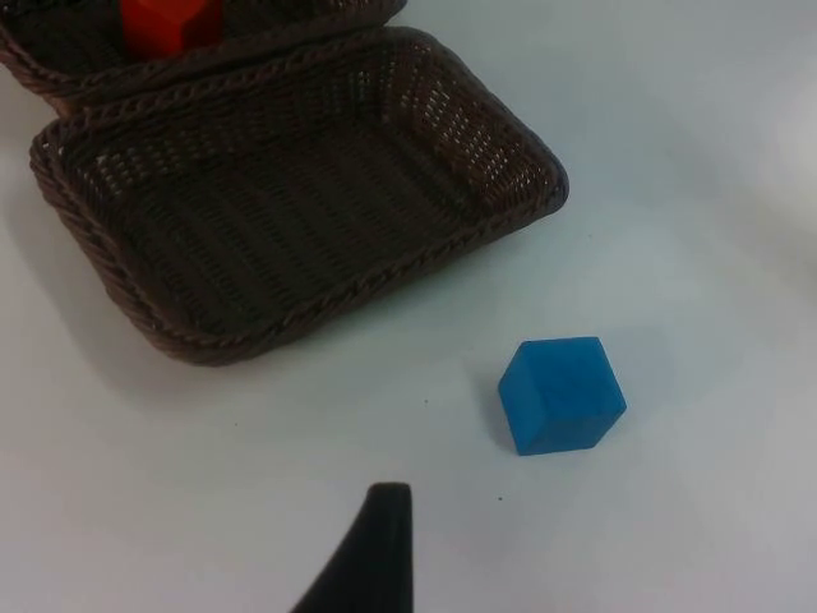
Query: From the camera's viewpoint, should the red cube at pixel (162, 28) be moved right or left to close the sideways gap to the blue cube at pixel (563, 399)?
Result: Right.
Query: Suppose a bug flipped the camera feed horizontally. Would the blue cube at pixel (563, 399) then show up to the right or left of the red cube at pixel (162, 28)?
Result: Left.
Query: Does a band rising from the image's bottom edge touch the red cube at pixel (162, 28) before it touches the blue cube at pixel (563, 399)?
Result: No.
